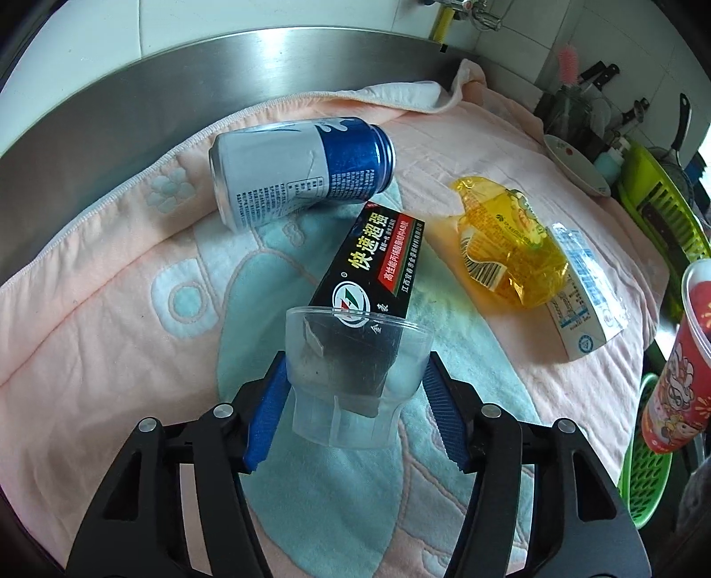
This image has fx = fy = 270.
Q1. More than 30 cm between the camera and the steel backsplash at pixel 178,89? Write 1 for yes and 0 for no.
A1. 0

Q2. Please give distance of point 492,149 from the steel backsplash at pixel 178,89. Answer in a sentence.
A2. Taking depth into account, point 492,149 and the steel backsplash at pixel 178,89 are 38.4 cm apart.

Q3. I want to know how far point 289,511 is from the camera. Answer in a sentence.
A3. Point 289,511 sits 9.6 cm from the camera.

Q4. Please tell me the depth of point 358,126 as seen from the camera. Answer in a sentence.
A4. The camera sees point 358,126 at a depth of 15.1 cm.

